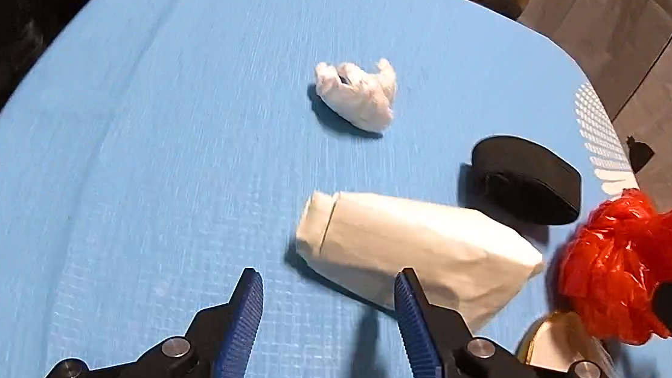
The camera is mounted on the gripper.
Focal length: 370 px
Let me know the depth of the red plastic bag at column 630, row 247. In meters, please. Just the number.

0.133

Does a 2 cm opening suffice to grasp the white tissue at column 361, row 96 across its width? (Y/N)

N.

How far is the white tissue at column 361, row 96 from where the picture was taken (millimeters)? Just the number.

171

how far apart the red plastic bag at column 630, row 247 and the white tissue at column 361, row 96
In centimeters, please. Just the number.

15.2

